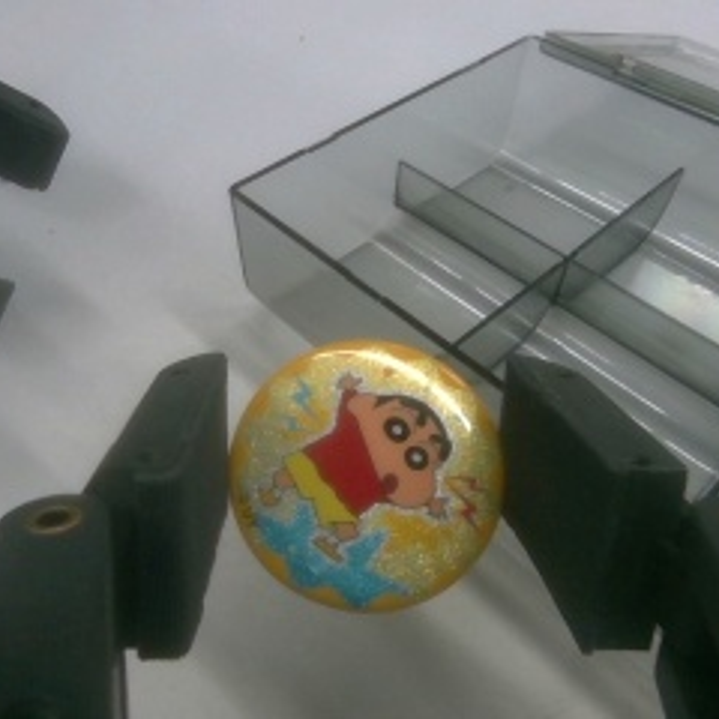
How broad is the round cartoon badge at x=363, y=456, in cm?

3.6 cm

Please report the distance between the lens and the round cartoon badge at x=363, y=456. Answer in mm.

85 mm

